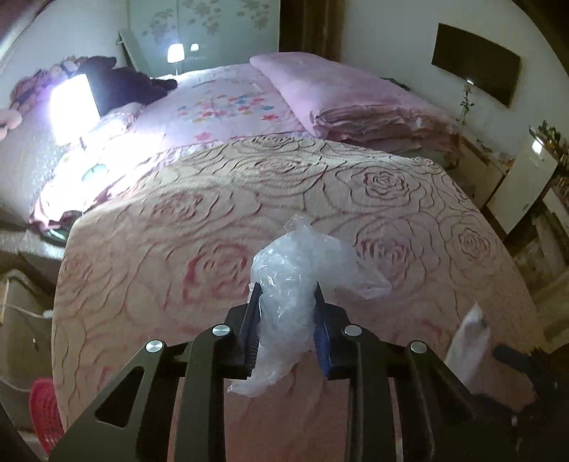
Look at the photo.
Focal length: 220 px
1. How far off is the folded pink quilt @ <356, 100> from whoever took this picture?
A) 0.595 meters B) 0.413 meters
A) 0.595 meters
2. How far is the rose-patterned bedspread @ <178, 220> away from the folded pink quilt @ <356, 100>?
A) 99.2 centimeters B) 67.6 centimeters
B) 67.6 centimeters
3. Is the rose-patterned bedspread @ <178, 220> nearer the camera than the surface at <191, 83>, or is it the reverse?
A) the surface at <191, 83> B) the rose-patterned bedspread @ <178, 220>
B) the rose-patterned bedspread @ <178, 220>
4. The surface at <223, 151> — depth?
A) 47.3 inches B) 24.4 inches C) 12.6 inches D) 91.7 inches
C) 12.6 inches
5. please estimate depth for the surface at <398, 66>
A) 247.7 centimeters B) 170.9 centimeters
B) 170.9 centimeters
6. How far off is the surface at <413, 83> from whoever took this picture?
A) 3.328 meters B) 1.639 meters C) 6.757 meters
B) 1.639 meters
